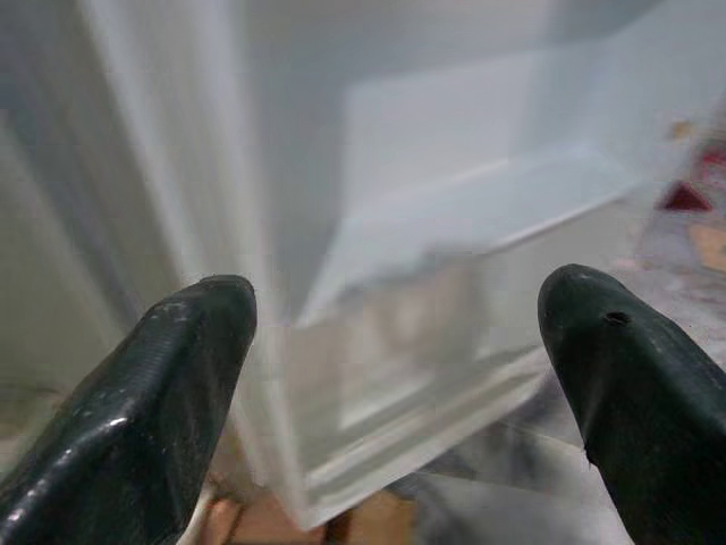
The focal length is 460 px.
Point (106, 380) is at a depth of 6.0cm.
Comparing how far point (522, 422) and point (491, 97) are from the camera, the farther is point (522, 422).
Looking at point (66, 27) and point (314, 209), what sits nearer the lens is point (66, 27).
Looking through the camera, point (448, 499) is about 80.6cm away.
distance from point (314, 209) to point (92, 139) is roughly 12.9cm
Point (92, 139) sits 20.7cm from the camera.
